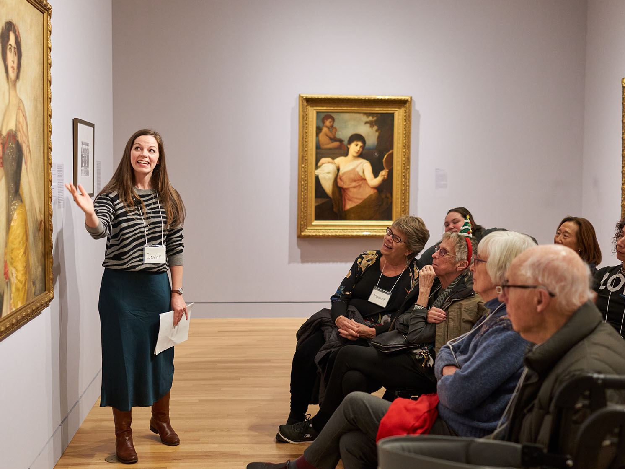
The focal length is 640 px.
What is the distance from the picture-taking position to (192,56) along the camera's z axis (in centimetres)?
779

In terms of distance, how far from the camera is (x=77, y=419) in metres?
4.40

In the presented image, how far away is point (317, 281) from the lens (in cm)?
815

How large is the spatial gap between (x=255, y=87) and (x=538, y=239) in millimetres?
4196

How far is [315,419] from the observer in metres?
4.20

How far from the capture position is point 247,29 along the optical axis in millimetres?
7828

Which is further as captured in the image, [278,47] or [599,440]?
[278,47]

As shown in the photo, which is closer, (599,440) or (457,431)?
(599,440)

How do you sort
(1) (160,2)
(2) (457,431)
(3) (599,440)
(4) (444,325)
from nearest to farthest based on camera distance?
(3) (599,440) < (2) (457,431) < (4) (444,325) < (1) (160,2)

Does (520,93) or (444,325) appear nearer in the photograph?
(444,325)

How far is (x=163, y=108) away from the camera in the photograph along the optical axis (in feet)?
25.6

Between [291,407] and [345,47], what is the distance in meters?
5.10

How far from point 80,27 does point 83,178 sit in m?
1.10

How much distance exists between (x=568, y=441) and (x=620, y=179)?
6.54 m

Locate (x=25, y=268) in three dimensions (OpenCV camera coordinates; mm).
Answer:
(-1460, 173, 3224)

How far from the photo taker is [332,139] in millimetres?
7968

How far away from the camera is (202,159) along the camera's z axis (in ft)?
25.9

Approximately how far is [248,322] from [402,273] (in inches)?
154

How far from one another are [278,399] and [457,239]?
221cm

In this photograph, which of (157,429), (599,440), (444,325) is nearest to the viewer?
(599,440)

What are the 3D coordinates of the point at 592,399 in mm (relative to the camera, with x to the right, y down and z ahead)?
(765, 452, 1754)

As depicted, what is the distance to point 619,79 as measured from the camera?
7.51 m

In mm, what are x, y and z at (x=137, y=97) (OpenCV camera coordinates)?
(-2135, -1677, 7753)
